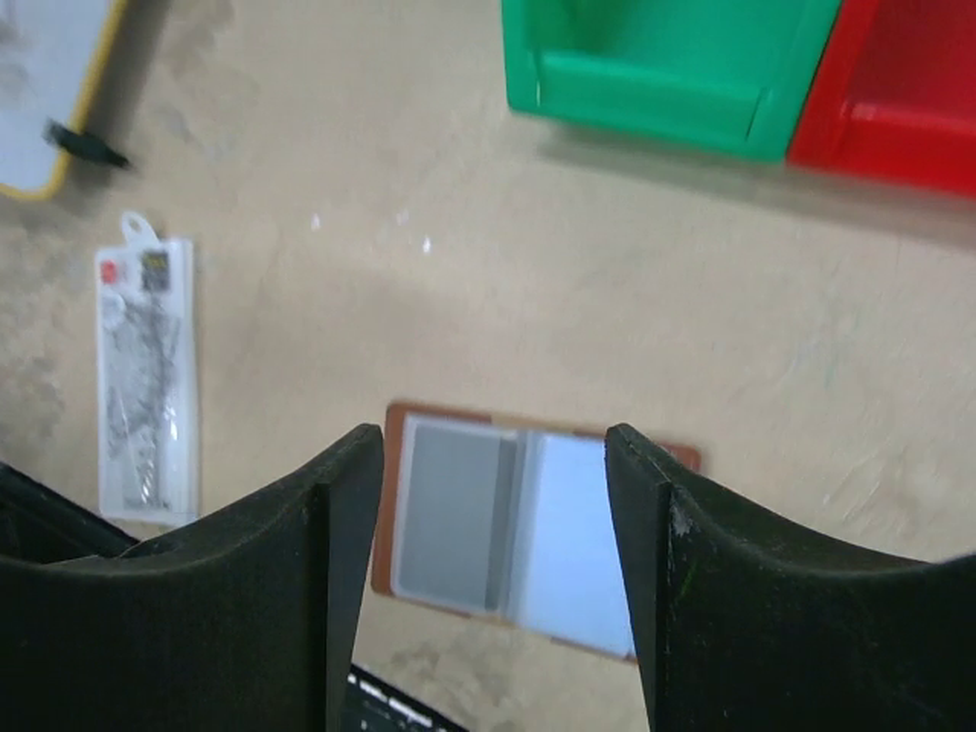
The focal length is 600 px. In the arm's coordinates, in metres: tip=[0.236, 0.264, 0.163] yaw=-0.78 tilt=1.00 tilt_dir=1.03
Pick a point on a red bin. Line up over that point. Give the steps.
Red bin: at (889, 113)
Where the gripper would land: (599, 425)
Error right in the image ≈ 0.113 m
Error up in the image ≈ 0.112 m
Image right, in the arm's axes = (cos(yaw), sin(yaw)) = (cos(-0.78), sin(-0.78)) = (0.711, -0.703)
Image up, in the arm's axes = (-sin(yaw), cos(yaw)) = (0.703, 0.711)
Move = error right · image right + error up · image up = 0.113 · (0.711, -0.703) + 0.112 · (0.703, 0.711) = (0.159, 0.000) m
Target = tip + move = (0.236, 0.264) + (0.159, 0.000) = (0.395, 0.264) m
Distance to move = √(0.159² + 0.000²) = 0.159 m
Already lined up (within 0.02 m)? 0.159 ≥ 0.02, so no
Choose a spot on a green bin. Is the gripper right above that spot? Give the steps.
Green bin: at (645, 87)
Where the gripper would land: (599, 425)
Error right in the image ≈ 0.030 m
Error up in the image ≈ 0.136 m
Image right, in the arm's axes = (cos(yaw), sin(yaw)) = (cos(-0.78), sin(-0.78)) = (0.711, -0.703)
Image up, in the arm's axes = (-sin(yaw), cos(yaw)) = (0.703, 0.711)
Move = error right · image right + error up · image up = 0.030 · (0.711, -0.703) + 0.136 · (0.703, 0.711) = (0.117, 0.076) m
Target = tip + move = (0.236, 0.264) + (0.117, 0.076) = (0.353, 0.340) m
Distance to move = √(0.117² + 0.076²) = 0.140 m
Lined up (within 0.02 m)? 0.140 ≥ 0.02, so no
